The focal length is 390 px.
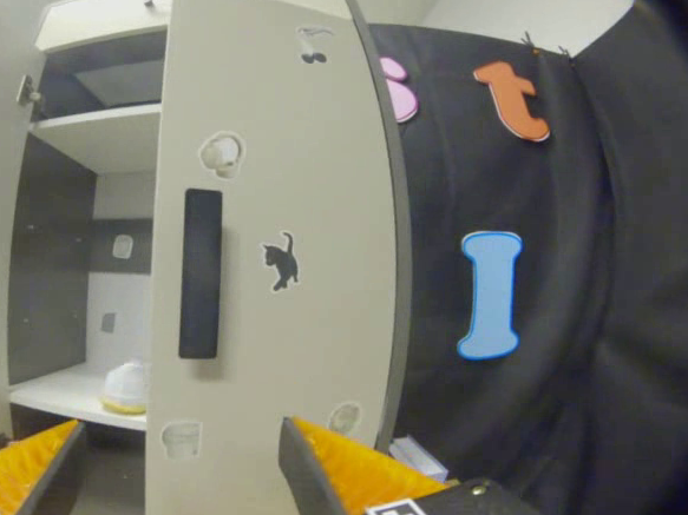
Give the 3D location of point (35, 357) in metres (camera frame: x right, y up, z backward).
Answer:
(-0.468, -0.187, -0.426)

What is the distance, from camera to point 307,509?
100 millimetres

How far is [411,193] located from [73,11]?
0.795 metres

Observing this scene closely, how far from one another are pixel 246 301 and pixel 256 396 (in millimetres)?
112

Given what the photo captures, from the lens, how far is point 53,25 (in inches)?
15.16

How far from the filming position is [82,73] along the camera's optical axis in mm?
488

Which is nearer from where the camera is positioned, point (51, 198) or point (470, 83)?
point (51, 198)

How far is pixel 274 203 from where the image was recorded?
0.370 metres

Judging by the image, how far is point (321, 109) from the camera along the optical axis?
394 mm

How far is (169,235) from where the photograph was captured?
1.064 feet

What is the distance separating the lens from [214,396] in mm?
335

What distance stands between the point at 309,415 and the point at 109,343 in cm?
49.8

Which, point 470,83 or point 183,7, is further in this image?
point 470,83

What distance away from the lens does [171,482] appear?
0.303 m

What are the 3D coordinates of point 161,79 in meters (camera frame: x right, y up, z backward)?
(-0.307, 0.394, -0.582)

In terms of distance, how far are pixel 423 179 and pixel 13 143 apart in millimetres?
805

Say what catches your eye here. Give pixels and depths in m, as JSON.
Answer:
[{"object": "small white shoe", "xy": [124, 387], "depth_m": 0.375}, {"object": "white two-door shoe cabinet", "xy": [116, 138], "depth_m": 0.497}]

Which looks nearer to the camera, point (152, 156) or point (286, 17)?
point (286, 17)
